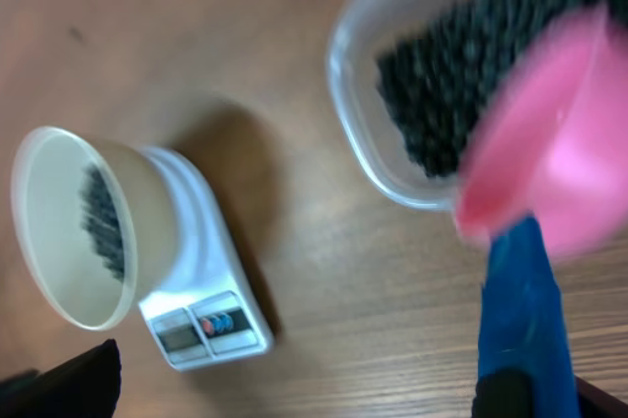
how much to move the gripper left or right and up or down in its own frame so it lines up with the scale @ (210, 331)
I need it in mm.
Left: 101 millimetres, down: 184 millimetres

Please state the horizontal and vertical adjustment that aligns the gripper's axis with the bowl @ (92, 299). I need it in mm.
Left: 209 millimetres, down: 150 millimetres

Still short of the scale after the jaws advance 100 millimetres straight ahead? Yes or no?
Yes

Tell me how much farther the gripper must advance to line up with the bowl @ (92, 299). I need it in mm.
Approx. 233 millimetres

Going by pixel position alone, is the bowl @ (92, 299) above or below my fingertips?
Above

